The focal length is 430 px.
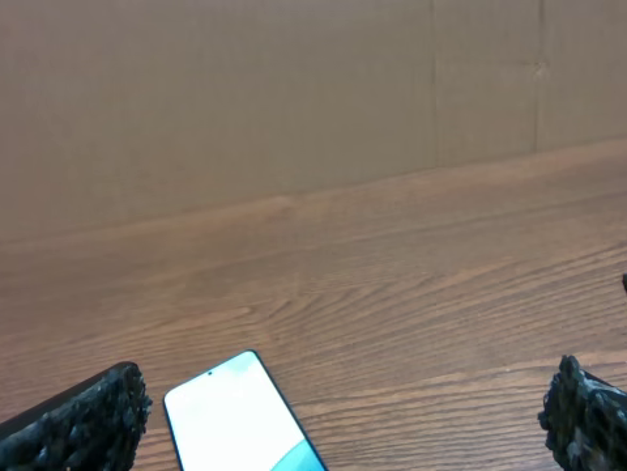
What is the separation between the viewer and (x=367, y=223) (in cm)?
50.7

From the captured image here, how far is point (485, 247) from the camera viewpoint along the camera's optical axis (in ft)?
1.37

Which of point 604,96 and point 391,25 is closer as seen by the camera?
point 391,25

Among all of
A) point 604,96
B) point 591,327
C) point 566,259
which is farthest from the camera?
point 604,96

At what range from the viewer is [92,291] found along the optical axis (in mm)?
497

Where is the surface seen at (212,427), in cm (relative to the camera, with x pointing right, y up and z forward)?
(-6.8, -12.9, 29.2)

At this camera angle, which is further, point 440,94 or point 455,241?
point 440,94

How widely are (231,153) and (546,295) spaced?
1.415 ft

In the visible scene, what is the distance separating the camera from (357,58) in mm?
539

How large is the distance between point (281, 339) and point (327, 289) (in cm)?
7.1

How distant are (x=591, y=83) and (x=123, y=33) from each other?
611 mm

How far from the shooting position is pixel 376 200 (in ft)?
1.82

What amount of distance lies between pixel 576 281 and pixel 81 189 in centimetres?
62.1

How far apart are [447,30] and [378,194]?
0.23 m

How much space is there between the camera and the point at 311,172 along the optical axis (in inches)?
23.98

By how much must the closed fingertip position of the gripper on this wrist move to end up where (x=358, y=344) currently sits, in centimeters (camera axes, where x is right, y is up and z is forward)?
(2.9, -5.4, 24.5)

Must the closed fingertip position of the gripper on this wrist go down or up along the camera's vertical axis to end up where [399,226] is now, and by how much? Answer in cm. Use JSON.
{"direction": "up", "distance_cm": 4.4}

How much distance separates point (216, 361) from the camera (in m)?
0.36

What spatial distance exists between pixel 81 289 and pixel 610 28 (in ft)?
2.40

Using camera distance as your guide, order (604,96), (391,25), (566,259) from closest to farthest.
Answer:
(566,259) < (391,25) < (604,96)

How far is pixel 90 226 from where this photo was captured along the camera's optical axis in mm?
647

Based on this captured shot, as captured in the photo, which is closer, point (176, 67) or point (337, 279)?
point (337, 279)

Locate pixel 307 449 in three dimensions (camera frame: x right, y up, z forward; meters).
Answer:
(-0.003, -0.131, 0.261)

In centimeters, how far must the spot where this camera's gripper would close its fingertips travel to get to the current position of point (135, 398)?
4.7

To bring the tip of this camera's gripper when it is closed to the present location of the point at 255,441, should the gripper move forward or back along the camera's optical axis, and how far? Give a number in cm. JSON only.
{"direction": "forward", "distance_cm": 17.9}

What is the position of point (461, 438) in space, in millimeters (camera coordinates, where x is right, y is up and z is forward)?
(91, -125, 253)

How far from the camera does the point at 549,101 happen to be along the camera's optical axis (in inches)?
22.16
